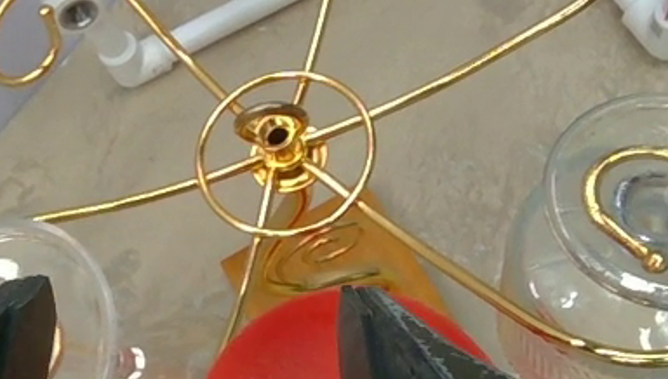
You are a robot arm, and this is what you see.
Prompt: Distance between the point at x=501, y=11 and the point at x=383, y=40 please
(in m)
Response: 0.09 meters

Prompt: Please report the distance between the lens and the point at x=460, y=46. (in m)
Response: 0.60 meters

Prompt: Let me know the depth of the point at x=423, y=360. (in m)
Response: 0.10 meters

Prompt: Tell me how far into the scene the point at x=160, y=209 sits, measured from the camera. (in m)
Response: 0.59 meters

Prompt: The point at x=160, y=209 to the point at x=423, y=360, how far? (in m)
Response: 0.51 meters

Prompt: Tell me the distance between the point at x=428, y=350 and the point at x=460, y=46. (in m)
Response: 0.53 meters

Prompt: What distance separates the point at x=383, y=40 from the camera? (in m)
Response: 0.62 meters

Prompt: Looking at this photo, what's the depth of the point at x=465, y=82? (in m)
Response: 0.59 meters

